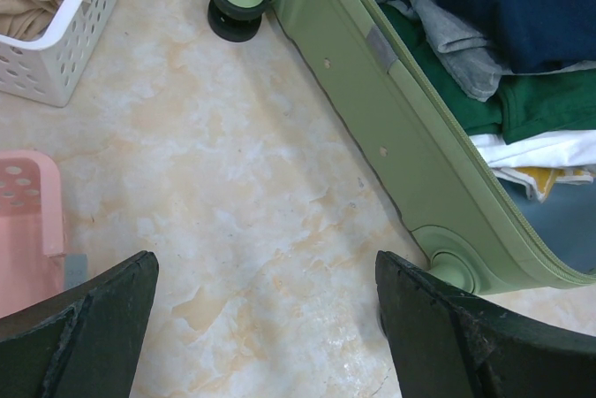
Operator: Are my jaws positioned on the left of the grey garment at [468, 55]? Reply YES or NO.
Robot: YES
Operator: Which direction, right or left, takes the gripper closer to the soft navy garment at [551, 34]?
Robot: right
Operator: With the gripper held still, would the white cloth at [595, 149] need to move right to line up with it? Reply YES or NO.
Robot: NO
Operator: Would a 27 cm advance of the gripper leave its fingertips short of the spot where they're even with the soft navy garment at [551, 34]? Reply YES or NO.
Robot: NO
Operator: In the image, going from the grey garment at [468, 55] to the white cloth at [595, 149], is the direction up or down?
Robot: down
Operator: Considering only the image's vertical axis, to reach the white cloth at [595, 149], which way does the soft navy garment at [551, 34] need to move?
Robot: down
